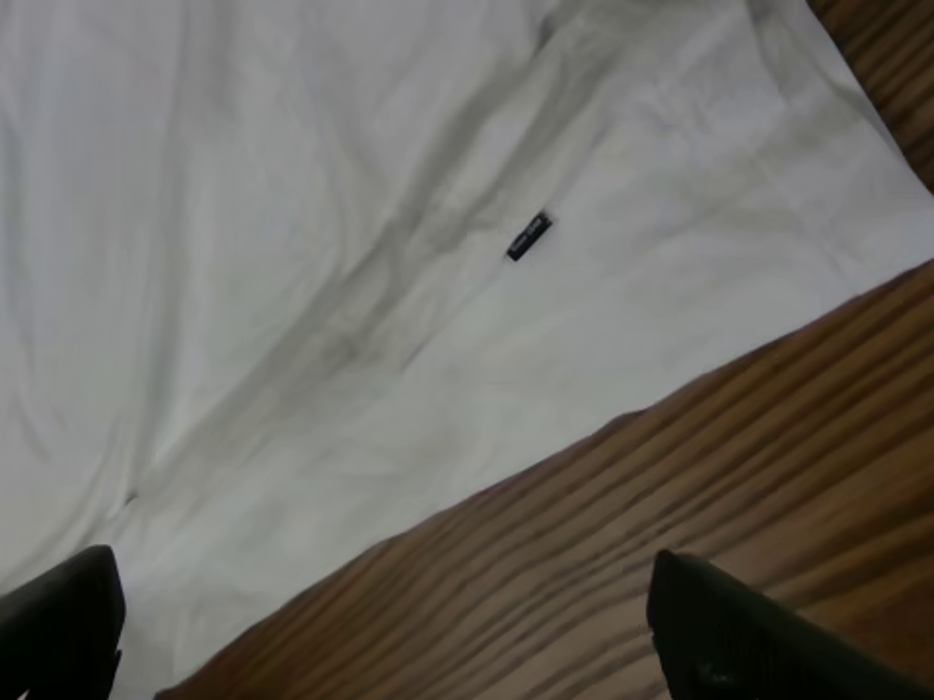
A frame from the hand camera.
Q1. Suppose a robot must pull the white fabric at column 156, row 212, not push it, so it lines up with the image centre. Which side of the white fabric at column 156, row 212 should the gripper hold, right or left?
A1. Right.

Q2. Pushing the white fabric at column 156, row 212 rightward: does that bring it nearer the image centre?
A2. Yes.

